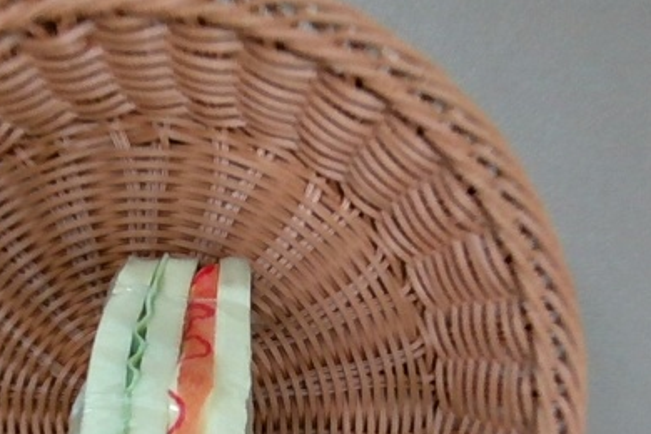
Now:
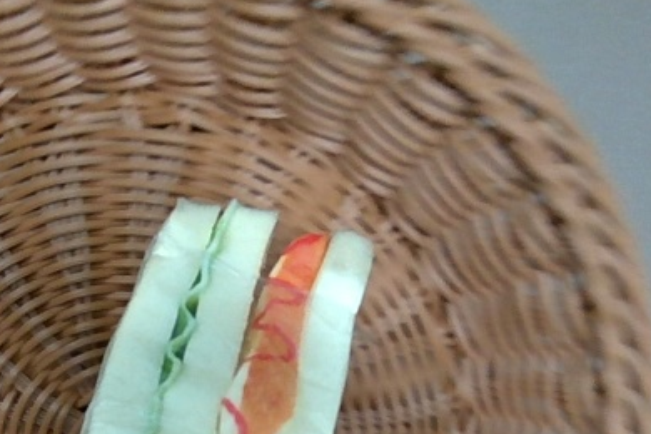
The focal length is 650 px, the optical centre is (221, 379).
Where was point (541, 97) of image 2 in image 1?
[447, 93]
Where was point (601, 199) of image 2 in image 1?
[506, 170]
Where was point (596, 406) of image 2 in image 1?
[528, 341]
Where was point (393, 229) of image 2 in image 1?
[350, 207]
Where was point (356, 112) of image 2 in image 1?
[302, 117]
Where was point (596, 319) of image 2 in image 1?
[517, 269]
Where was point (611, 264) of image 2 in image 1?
[522, 222]
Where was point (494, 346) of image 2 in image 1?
[447, 298]
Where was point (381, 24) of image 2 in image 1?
[304, 50]
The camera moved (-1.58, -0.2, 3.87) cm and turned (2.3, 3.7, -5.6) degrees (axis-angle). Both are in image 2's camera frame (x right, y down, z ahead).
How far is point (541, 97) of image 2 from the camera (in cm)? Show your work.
Match in image 1: (447, 93)
Lens distortion: small
Corrected for the turn = (447, 93) rotated by (-2.3, -3.7, 5.6) degrees = (422, 150)
Parallax in x = 422 - 541 = -119 px
Pixels from centre = 422 - 221 = 201 px
Depth = (focal length × move right - pixels from centre × move ahead) / parallax = (650 × (-1.58) - 201 × 3.87) / (-119) = (-1027 - 777.87) / (-119) = -1804.87 / (-119) = 15.2 cm
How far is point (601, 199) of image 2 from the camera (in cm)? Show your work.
Match in image 1: (506, 170)
Lens distortion: small
Corrected for the turn = (506, 170) rotated by (-2.3, -3.7, 5.6) degrees = (471, 229)
Parallax in x = 471 - 601 = -130 px
Pixels from centre = 471 - 221 = 250 px
Depth = (focal length × move right - pixels from centre × move ahead) / parallax = (650 × (-1.58) - 250 × 3.87) / (-130) = (-1027 - 967.5) / (-130) = -1994.5 / (-130) = 15.3 cm
